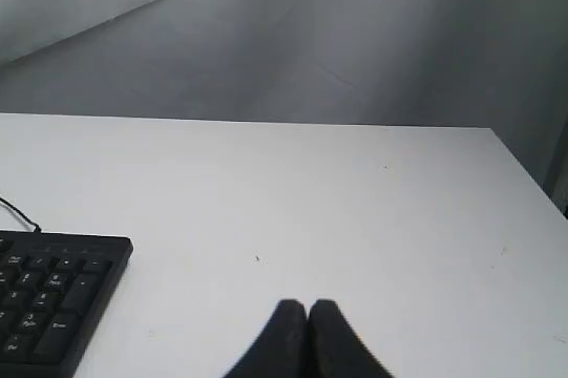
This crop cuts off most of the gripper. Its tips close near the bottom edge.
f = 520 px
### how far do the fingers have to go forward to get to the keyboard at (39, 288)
approx. 21.5 centimetres

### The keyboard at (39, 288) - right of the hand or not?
no

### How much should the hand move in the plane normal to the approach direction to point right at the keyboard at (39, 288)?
left by 17.5 centimetres; down by 9.4 centimetres

